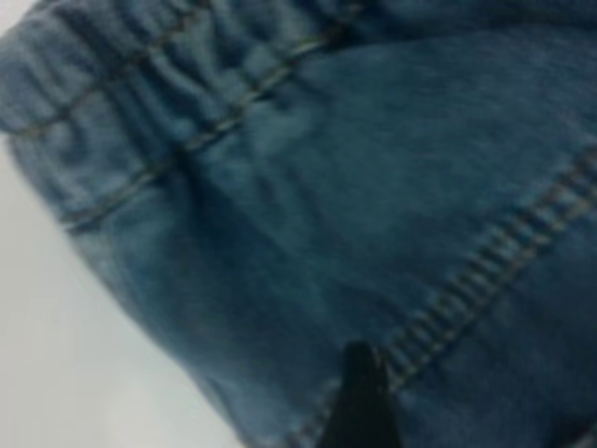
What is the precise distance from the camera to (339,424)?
9.1 centimetres

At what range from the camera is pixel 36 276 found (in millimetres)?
227

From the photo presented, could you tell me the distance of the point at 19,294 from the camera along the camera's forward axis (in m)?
0.232

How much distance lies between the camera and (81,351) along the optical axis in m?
0.231

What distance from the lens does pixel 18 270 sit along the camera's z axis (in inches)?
9.02

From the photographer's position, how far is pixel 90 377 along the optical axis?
23.3 centimetres

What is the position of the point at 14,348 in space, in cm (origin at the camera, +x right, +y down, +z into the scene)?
(-11.8, 5.0, 24.2)

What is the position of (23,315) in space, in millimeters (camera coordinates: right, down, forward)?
(-111, 35, 235)

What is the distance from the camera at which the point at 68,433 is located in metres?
0.247

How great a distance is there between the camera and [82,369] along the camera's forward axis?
234 millimetres

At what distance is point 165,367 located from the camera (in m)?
0.215

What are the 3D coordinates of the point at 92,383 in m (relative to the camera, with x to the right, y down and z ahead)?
(-0.082, 0.063, 0.233)
